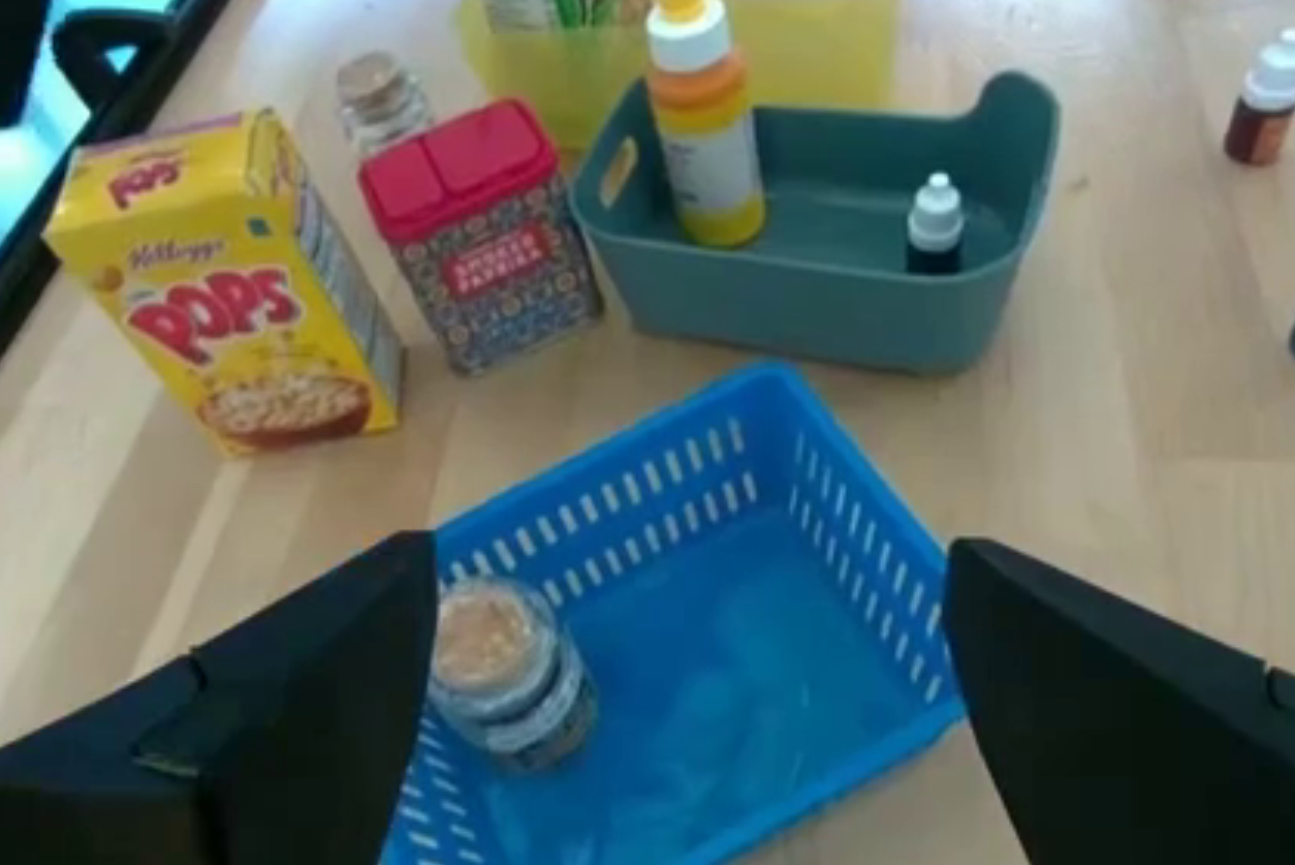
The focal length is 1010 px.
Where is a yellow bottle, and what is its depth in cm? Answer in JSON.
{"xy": [701, 119], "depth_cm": 35.2}
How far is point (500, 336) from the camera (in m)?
0.382
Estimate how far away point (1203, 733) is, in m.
0.067
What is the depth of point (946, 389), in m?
0.341
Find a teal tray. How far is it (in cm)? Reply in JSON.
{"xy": [834, 221], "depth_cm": 39.5}
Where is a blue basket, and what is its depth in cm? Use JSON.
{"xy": [680, 615], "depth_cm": 30.9}
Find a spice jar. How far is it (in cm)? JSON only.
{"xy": [500, 671], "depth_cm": 25.2}
